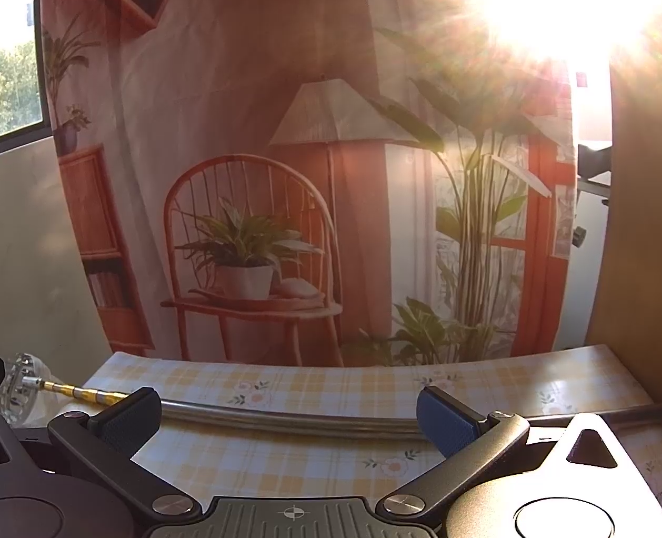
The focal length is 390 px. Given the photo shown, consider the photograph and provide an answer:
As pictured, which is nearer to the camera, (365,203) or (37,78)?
(365,203)

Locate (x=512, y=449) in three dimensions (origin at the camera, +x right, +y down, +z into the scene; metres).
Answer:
(0.042, 0.039, 0.075)

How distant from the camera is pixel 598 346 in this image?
0.570 metres

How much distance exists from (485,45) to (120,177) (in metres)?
0.849

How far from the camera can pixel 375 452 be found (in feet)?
1.409

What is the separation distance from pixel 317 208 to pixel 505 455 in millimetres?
740

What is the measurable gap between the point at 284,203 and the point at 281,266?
14.1 centimetres

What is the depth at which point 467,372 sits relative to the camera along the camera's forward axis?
22.04 inches

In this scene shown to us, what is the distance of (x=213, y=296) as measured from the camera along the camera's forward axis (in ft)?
3.027

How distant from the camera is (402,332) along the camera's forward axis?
86.5cm

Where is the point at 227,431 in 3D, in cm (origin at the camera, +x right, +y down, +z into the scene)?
(-13.3, 21.3, 47.2)

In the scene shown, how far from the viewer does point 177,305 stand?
95.5 cm

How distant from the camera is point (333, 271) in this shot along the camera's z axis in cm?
84.2

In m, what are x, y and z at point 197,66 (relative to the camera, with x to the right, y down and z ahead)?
(-0.265, -0.430, 0.711)

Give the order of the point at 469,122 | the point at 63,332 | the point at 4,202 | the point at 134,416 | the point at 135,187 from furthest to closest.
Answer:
1. the point at 63,332
2. the point at 4,202
3. the point at 135,187
4. the point at 469,122
5. the point at 134,416

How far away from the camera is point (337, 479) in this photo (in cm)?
39.6

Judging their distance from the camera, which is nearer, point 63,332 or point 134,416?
point 134,416

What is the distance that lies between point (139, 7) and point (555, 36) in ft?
2.848

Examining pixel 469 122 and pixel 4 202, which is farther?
pixel 4 202

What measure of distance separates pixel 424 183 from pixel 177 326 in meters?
0.709

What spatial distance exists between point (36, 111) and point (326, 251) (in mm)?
1212

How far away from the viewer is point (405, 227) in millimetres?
771

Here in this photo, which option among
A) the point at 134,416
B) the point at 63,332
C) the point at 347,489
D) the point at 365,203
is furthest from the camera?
the point at 63,332
